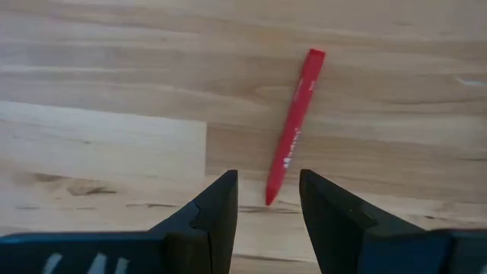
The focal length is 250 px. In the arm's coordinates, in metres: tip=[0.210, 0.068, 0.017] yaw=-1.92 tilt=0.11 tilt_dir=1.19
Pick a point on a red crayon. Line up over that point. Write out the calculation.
Red crayon: pixel (292, 128)
Going straight down, the gripper lands at: (272, 154)
Gap right in the image ≈ 0.011 m
Gap up in the image ≈ 0.015 m
Image right, in the arm's axes = (cos(yaw), sin(yaw)) = (cos(-1.92), sin(-1.92)) = (-0.342, -0.940)
Image up, in the arm's axes = (-sin(yaw), cos(yaw)) = (0.940, -0.342)
Move = gap right · image right + gap up · image up = 0.011 · (-0.342, -0.940) + 0.015 · (0.940, -0.342) = (0.010, -0.015) m
Target = tip + move = (0.210, 0.068) + (0.010, -0.015) = (0.220, 0.053) m
Distance to move = √(0.010² + (-0.015)²) = 0.018 m
Lined up before the move (within 0.02 m)? 0.018 < 0.02, so yes
